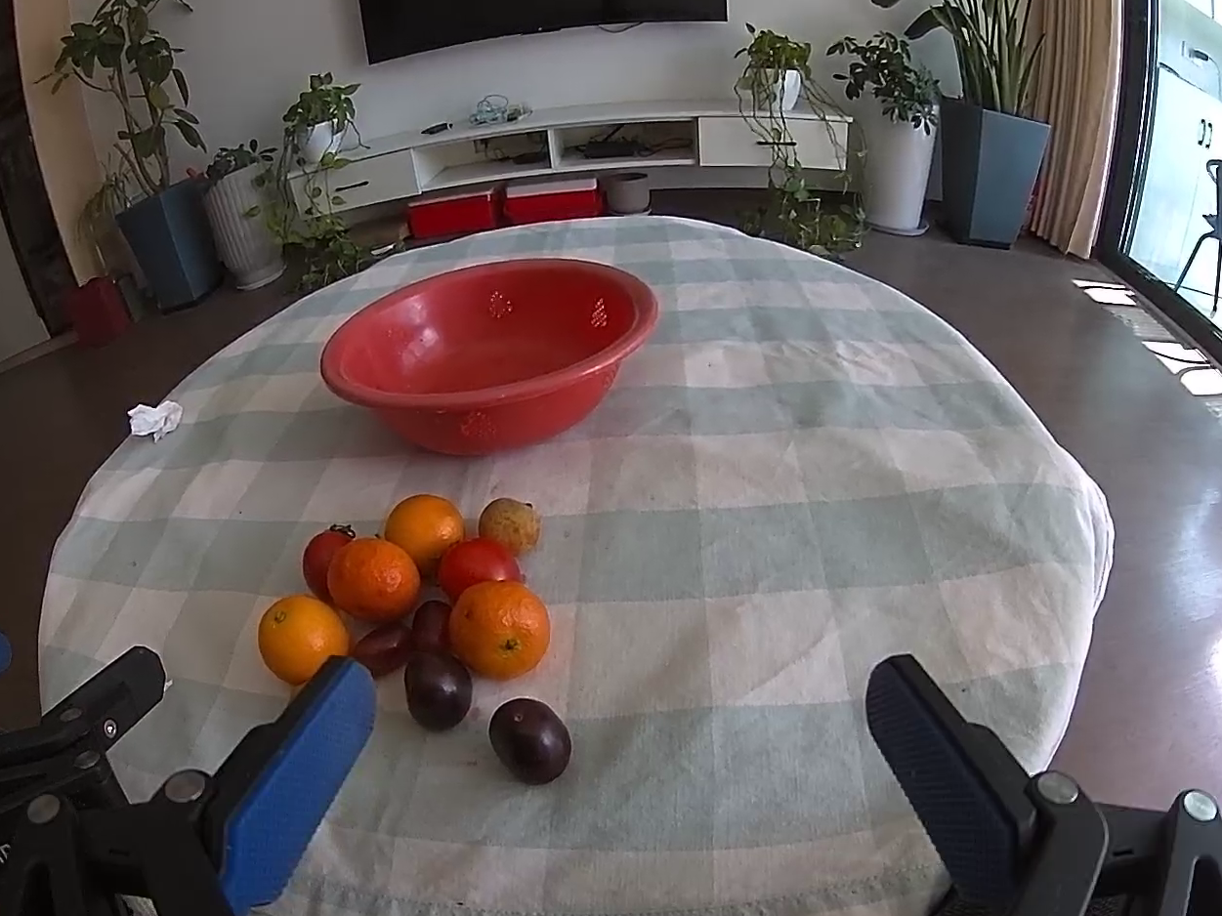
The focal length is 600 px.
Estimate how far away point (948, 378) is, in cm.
36.0
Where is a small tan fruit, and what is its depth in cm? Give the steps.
Pixel: (510, 522)
Edge pixels: (484, 509), (538, 539)
Size in the image = √((538 − 484)² + (539 − 509)²) = 62 px
Actual size ≈ 2.7 cm
Depth = focal length × actual size ÷ size in the image = 600 × 2.7 ÷ 62 = 26.1 cm
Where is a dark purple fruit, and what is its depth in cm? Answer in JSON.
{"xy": [531, 739], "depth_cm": 18.1}
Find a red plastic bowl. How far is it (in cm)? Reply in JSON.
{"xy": [478, 359], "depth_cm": 40.2}
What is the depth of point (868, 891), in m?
0.14
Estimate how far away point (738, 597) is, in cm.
24.5
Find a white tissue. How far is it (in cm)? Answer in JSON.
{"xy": [157, 422], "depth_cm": 37.0}
